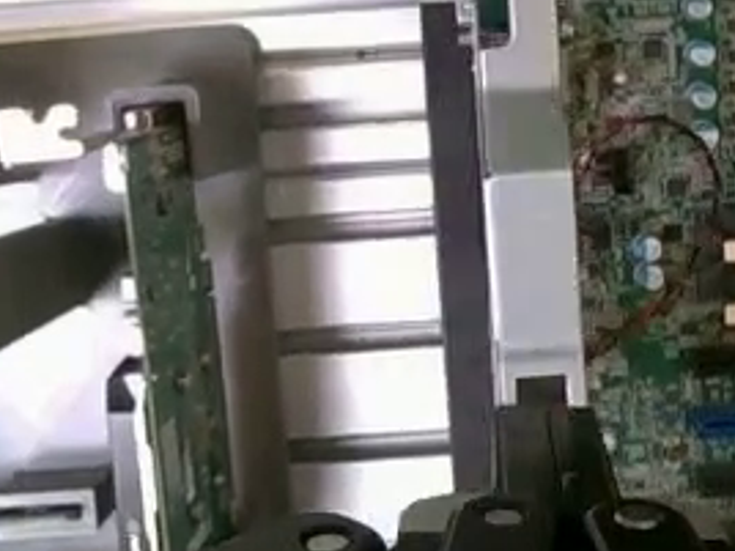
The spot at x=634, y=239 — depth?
35.2 cm
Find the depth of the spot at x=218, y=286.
38.2 cm
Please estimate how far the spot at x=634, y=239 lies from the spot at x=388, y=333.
9.3 cm
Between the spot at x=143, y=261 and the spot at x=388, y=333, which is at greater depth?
The spot at x=388, y=333
